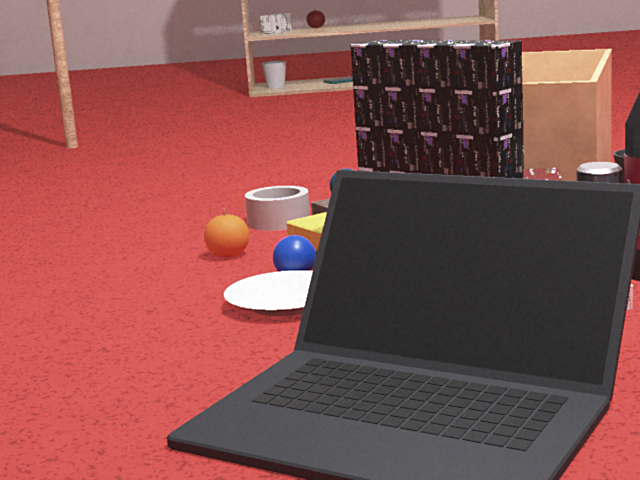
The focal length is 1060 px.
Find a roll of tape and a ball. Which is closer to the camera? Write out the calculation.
Roll of tape: at (276, 208), depth ≈ 161.5 cm
Ball: at (294, 254), depth ≈ 134.3 cm
Depths: 134.3 < 161.5
Closer: ball
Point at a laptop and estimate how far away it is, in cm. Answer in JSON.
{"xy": [442, 334], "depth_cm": 102.6}
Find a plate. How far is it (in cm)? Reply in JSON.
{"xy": [272, 293], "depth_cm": 131.0}
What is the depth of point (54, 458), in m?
0.918
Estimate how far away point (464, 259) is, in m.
1.041
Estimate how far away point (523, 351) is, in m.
0.983
